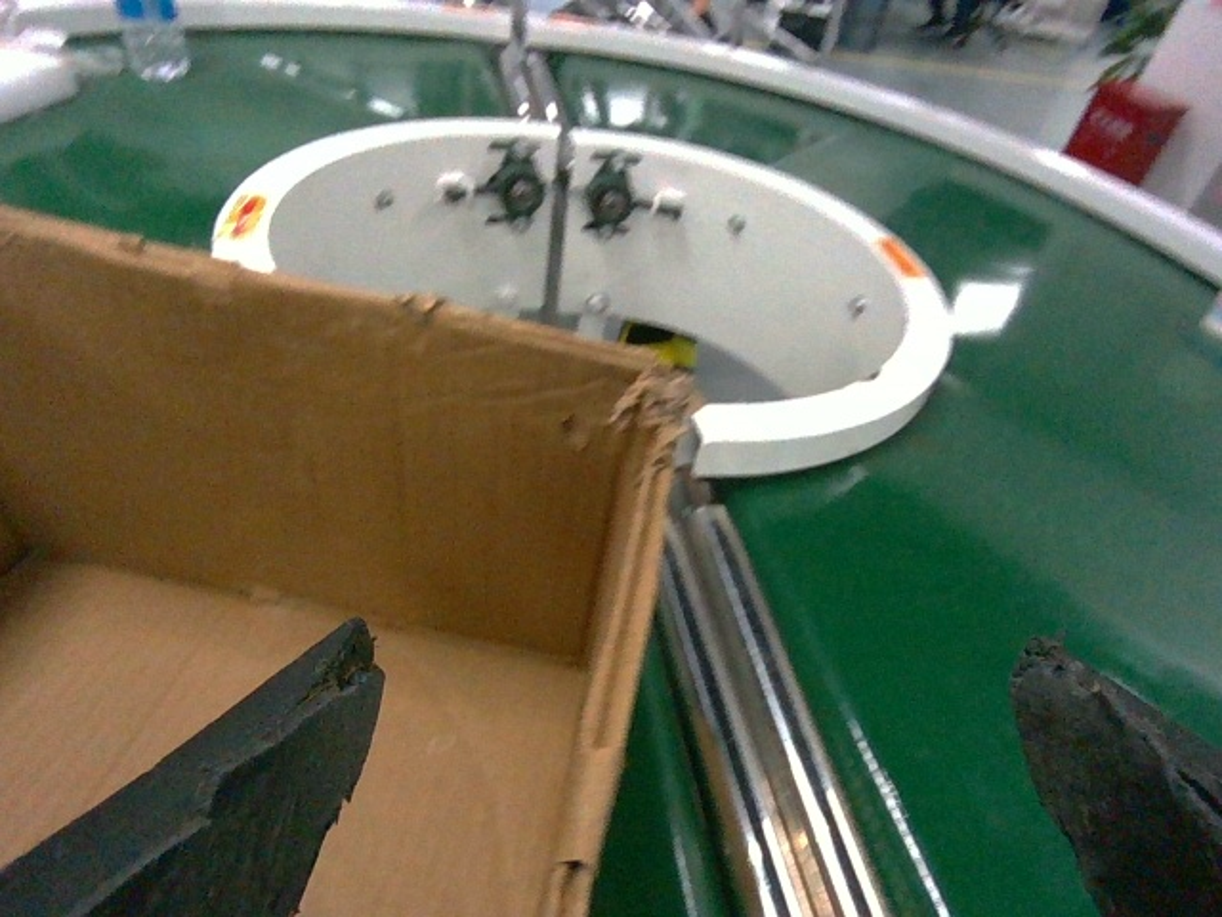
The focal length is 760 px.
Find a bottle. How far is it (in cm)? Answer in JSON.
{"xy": [155, 35], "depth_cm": 91.7}
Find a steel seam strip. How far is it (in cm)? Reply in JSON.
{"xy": [764, 726], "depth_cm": 39.7}
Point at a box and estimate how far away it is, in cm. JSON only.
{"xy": [289, 440], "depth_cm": 31.1}
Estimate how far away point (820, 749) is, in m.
0.393
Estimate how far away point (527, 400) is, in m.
0.283
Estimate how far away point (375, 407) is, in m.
0.293
